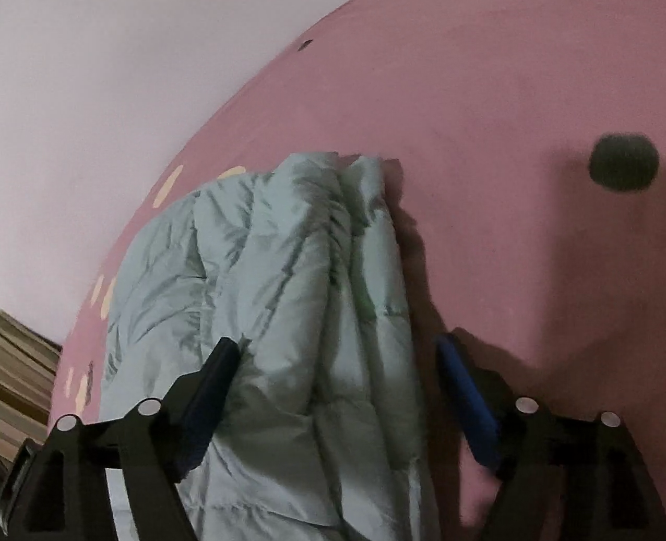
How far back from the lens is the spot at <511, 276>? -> ~4.7in
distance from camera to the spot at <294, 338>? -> ~4.6in
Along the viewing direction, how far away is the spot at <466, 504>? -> ~3.4in
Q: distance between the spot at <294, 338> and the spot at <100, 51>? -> ~32.5in
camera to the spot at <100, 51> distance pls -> ~18.5in
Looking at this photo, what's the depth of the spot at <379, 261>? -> ~5.6in
